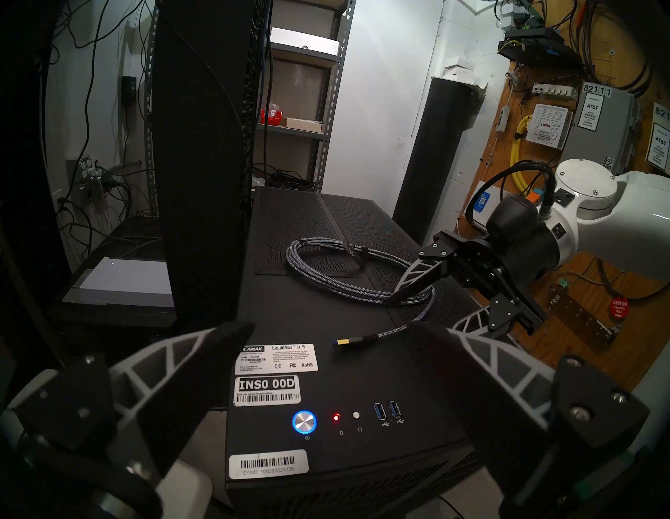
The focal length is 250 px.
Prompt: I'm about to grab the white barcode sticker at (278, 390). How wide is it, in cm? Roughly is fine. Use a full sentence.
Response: Side to side, the width of the white barcode sticker at (278, 390) is about 2 cm.

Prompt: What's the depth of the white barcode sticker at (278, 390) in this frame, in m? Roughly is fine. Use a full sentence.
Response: The distance between the lens and the white barcode sticker at (278, 390) is 0.20 m.

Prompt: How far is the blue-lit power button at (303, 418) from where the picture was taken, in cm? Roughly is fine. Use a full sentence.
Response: The depth of the blue-lit power button at (303, 418) is 18 cm.

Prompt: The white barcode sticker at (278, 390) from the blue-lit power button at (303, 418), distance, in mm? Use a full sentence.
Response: The actual distance between the white barcode sticker at (278, 390) and the blue-lit power button at (303, 418) is close to 31 mm.

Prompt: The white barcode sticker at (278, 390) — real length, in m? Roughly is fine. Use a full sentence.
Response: The length of the white barcode sticker at (278, 390) is about 0.05 m.

